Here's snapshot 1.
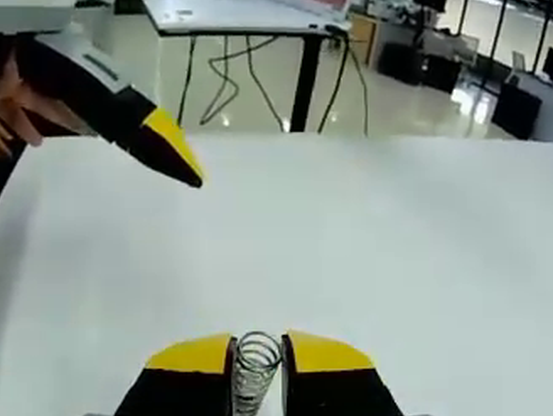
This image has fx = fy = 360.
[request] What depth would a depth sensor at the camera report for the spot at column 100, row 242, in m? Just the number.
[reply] 0.25
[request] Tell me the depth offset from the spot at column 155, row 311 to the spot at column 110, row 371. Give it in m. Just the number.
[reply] -0.04
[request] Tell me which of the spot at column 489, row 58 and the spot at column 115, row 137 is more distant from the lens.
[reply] spot at column 489, row 58
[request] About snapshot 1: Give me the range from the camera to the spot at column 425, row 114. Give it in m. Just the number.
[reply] 3.44
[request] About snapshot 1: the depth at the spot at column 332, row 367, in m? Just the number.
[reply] 0.09
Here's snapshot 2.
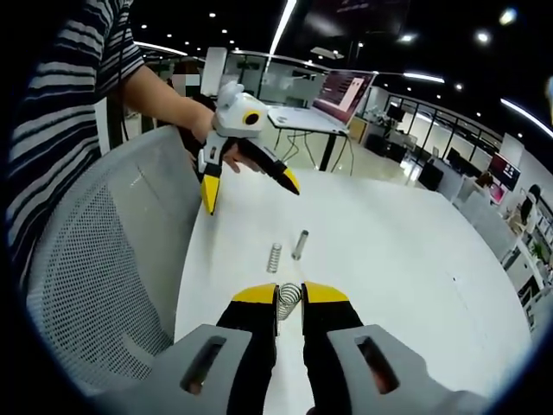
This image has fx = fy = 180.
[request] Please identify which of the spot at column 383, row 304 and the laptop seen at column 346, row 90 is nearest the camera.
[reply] spot at column 383, row 304
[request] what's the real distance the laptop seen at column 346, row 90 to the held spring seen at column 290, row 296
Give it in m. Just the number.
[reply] 0.71
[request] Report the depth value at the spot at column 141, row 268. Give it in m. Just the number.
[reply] 0.18
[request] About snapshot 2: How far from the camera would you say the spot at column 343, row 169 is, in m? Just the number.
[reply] 2.89
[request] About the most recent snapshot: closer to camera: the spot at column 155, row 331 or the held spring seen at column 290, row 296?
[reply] held spring seen at column 290, row 296
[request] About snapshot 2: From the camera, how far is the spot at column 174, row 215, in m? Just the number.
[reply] 0.29
